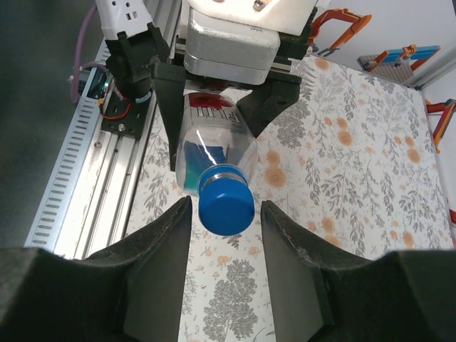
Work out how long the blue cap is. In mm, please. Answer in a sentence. In real life, the blue cap is about 40 mm long.
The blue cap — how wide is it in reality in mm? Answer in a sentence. The real width of the blue cap is roughly 28 mm.
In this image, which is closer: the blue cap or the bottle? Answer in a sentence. In the comparison between the blue cap and the bottle, the closer to the camera is the blue cap.
